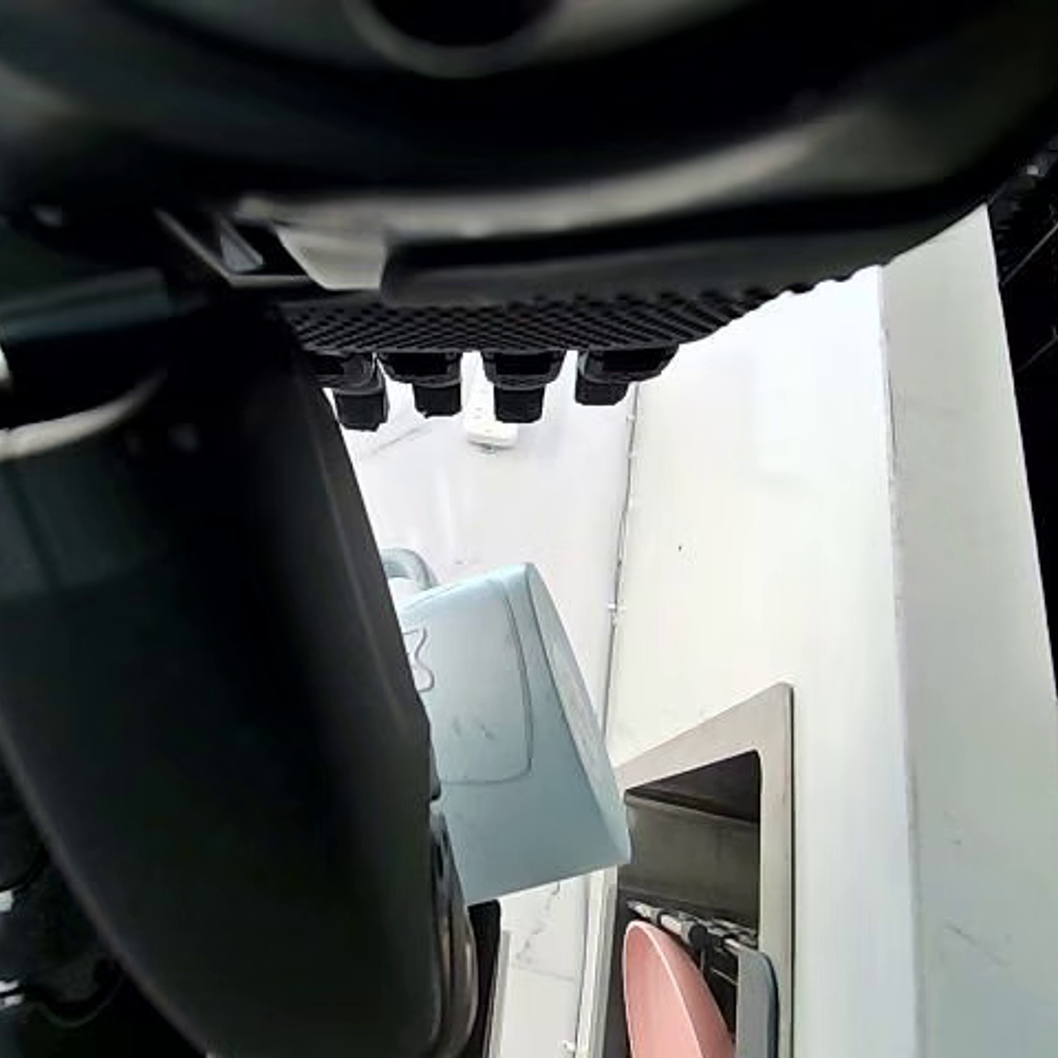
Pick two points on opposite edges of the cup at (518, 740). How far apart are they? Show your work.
True span ≈ 7.7 cm
Endpoints: (479, 577), (553, 883)
Span in the image = √((553 - 479)² + (883 - 577)²) = 315 px
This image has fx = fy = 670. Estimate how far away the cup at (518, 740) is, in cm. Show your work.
Depth = focal length × true span / span in the image = 670 × 7.7 / 315 = 16.4 cm
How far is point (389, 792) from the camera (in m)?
0.064
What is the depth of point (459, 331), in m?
0.082
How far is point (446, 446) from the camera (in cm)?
88.3
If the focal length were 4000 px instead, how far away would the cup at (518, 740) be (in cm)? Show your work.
Depth = focal length × true span / span in the image = 4000 × 7.7 / 315 = 97.8 cm
